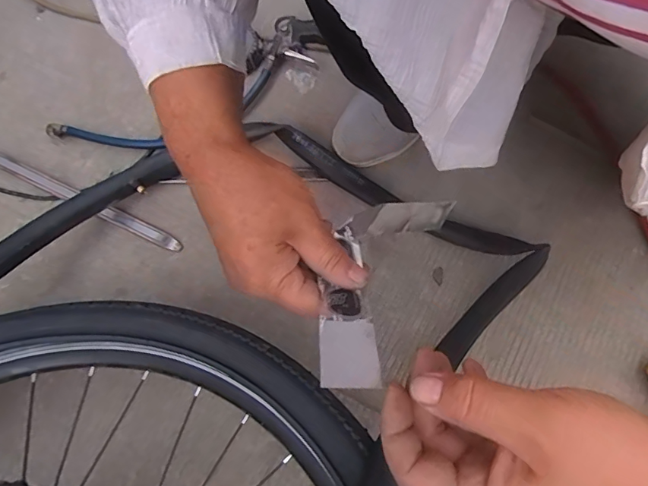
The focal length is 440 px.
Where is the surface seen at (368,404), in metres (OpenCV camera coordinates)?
(0.049, 0.178, 0.484)

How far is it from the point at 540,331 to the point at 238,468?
1.200 feet

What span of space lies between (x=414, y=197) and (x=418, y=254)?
0.238 ft

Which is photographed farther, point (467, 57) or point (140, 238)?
point (140, 238)

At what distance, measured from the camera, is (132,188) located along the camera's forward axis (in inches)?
21.62

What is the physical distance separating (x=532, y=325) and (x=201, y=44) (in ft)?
1.446

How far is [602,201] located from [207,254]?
1.625ft

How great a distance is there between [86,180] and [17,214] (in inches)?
3.82

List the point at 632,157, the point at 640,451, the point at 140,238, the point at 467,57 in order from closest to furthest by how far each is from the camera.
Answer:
the point at 640,451 → the point at 467,57 → the point at 632,157 → the point at 140,238

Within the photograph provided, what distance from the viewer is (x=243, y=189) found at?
253 millimetres

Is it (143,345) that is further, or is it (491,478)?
(143,345)

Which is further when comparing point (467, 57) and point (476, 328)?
point (476, 328)

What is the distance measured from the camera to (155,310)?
0.419 metres

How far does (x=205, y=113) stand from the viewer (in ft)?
0.838

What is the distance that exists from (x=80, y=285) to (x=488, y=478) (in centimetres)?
51.8

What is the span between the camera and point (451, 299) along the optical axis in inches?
19.86

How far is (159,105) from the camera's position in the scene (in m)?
0.264

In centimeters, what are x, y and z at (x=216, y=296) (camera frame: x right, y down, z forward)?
(-12.4, 6.3, 52.9)

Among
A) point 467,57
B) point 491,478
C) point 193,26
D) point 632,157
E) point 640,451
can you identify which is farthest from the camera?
point 632,157

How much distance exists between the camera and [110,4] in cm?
26.6

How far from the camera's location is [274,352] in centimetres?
38.5

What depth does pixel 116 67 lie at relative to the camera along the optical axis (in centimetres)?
63.2

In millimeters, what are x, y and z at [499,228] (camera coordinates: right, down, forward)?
(216, -18, 523)
